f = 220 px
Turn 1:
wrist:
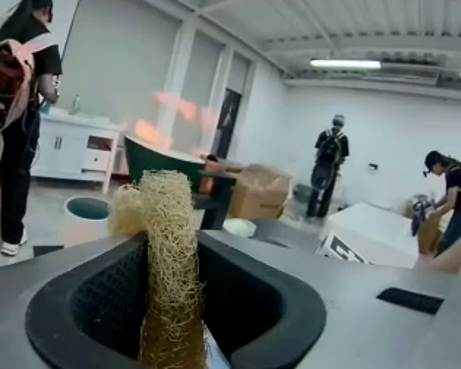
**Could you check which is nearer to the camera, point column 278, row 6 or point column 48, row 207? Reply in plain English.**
Point column 48, row 207 is nearer.

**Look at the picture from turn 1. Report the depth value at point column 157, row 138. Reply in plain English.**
The camera is 3.15 metres from point column 157, row 138.

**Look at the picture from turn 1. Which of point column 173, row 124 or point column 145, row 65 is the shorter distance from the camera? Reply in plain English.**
Point column 145, row 65 is closer.

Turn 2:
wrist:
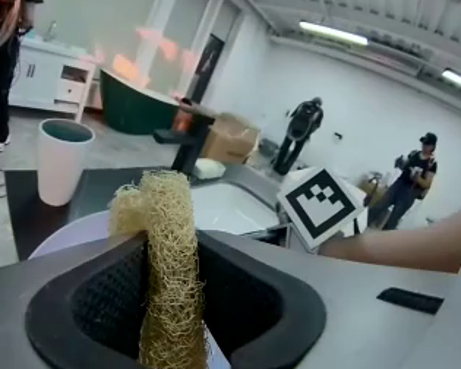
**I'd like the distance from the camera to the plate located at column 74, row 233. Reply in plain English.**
Close to 0.24 metres.

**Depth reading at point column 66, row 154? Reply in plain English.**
I'd estimate 0.23 metres.

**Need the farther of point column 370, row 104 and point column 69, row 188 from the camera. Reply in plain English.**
Looks like point column 370, row 104.

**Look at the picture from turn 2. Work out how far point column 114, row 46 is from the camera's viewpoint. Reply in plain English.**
Depth: 2.22 metres.

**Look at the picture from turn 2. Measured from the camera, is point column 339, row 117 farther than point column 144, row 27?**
Yep

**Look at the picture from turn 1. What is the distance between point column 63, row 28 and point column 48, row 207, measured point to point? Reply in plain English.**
Close to 2.03 metres.

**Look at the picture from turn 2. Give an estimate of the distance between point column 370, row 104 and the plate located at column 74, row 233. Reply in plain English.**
They're about 5.14 metres apart.

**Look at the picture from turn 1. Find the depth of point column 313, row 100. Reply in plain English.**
Depth: 4.83 metres.

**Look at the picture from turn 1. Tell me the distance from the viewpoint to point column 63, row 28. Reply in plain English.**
That's 1.60 metres.

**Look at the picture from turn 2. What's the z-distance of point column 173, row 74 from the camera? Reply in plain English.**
The camera is 3.22 metres from point column 173, row 74.

